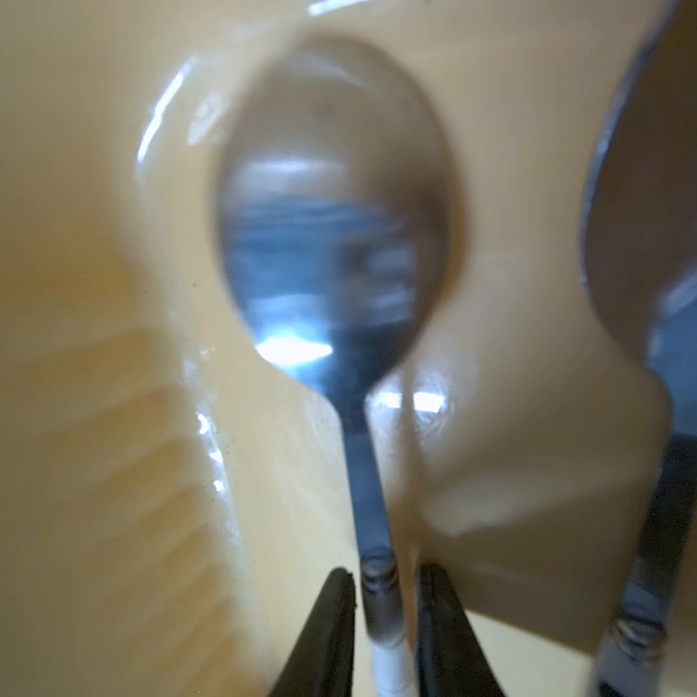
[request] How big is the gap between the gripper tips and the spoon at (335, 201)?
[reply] 8.1cm.
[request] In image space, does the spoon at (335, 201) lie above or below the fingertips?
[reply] Above.
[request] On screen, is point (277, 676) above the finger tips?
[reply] No.
